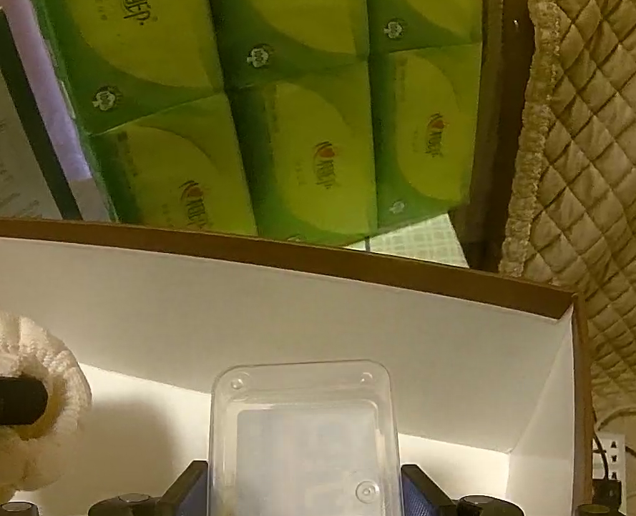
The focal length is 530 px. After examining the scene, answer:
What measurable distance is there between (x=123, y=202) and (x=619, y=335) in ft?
1.80

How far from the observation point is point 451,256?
37.4 centimetres

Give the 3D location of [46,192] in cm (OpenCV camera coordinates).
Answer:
(-20.2, -5.6, 36.5)

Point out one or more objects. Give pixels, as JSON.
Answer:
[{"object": "white knitted cloth", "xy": [20, 457]}, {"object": "clear plastic container", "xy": [307, 482]}]

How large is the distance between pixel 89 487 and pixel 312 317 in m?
0.16

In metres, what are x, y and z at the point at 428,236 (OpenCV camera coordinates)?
(0.080, -0.016, 0.386)

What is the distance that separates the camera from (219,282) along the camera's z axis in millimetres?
221

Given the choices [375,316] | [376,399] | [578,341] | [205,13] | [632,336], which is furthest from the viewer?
[632,336]

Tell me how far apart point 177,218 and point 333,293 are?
150mm

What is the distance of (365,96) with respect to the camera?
31.9 cm

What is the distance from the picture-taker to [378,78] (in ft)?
1.03

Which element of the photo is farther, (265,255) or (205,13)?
(205,13)

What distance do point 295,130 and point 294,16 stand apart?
7.3 centimetres

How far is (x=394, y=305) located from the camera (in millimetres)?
198

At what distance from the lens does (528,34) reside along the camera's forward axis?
1.169 ft

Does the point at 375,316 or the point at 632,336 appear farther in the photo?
the point at 632,336

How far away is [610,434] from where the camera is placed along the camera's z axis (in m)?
0.56

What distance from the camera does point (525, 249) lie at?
46.5 cm
